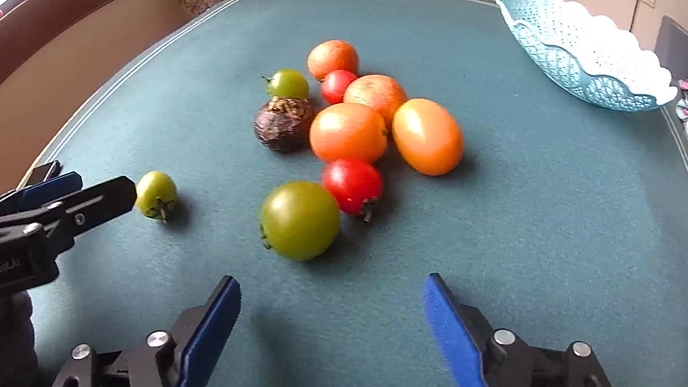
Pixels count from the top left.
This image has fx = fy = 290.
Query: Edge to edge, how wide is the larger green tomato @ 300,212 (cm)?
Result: Just about 3.4 centimetres.
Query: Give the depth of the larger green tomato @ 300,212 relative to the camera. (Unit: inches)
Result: About 4.7 inches from the camera.
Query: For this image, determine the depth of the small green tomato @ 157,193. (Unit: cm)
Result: The small green tomato @ 157,193 sits about 15.0 centimetres away.
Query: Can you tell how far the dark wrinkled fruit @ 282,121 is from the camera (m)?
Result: Estimated at 0.171 metres.
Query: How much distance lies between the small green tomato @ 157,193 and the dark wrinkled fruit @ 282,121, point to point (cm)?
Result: My estimate is 8.7 centimetres.
